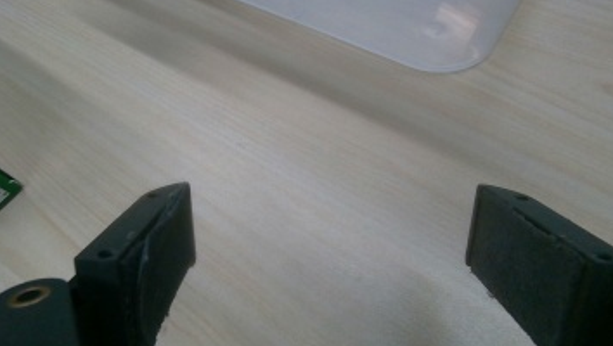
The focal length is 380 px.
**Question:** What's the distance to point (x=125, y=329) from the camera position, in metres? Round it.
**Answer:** Around 0.06m.

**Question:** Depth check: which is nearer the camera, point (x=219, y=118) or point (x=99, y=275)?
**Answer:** Point (x=99, y=275).

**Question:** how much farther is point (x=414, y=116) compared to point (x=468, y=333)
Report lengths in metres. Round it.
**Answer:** Around 0.04m.

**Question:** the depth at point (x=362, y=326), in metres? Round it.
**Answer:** Around 0.12m.

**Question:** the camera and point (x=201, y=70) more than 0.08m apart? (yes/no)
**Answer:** Yes.

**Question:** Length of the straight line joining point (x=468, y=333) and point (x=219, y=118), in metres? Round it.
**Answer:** Around 0.13m.

